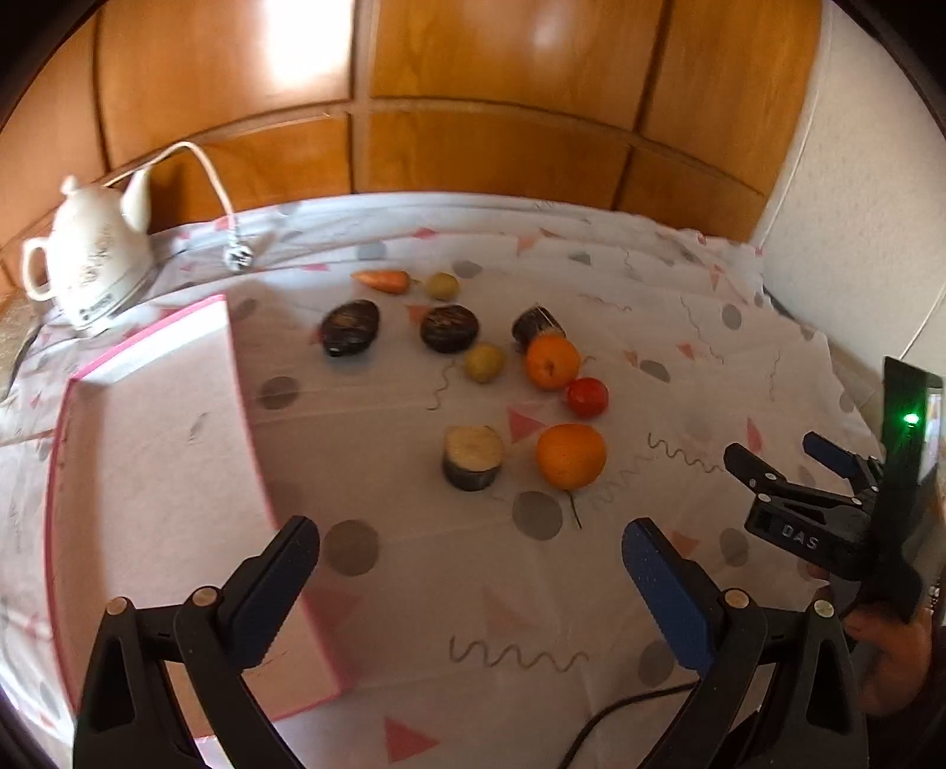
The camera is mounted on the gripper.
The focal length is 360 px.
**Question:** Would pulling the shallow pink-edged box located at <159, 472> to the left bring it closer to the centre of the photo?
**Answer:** no

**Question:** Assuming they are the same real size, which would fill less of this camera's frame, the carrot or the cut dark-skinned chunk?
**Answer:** the carrot

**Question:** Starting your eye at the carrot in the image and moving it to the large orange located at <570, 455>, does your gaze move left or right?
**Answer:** right

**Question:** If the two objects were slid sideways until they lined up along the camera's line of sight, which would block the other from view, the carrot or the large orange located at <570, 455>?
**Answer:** the large orange

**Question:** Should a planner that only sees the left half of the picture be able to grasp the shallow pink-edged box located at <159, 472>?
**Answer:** yes

